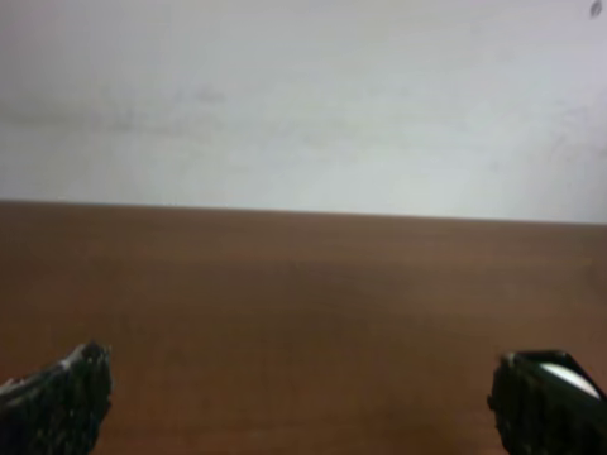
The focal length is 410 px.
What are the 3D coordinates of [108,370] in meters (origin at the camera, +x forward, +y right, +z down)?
(0.095, -0.045, 0.033)

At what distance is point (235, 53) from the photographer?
555 mm

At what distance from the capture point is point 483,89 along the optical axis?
0.61 meters

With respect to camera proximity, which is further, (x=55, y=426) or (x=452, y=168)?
(x=452, y=168)

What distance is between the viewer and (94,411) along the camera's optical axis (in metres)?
0.09

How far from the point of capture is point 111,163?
606mm

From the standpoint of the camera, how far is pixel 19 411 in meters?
0.07

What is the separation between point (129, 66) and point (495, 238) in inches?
23.63

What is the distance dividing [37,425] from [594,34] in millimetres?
769

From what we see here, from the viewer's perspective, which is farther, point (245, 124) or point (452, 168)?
point (452, 168)

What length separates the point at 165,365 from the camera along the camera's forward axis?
1.222 feet

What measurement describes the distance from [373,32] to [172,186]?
36.8cm

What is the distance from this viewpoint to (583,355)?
43.0cm

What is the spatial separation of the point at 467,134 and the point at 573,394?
630 millimetres

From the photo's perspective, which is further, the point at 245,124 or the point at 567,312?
the point at 245,124

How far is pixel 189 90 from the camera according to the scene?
571mm

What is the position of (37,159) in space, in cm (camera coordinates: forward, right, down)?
(59.3, -38.5, -9.8)

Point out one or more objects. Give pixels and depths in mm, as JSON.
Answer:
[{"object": "wall", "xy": [309, 103], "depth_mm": 594}]
